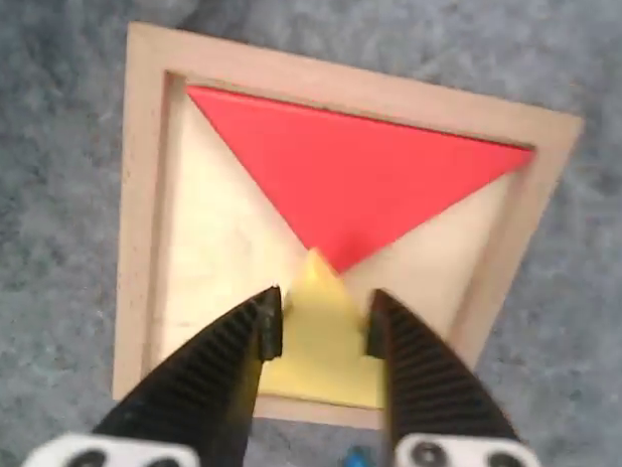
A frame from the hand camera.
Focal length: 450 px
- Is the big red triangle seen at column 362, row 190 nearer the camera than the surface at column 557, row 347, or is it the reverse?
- The big red triangle seen at column 362, row 190.
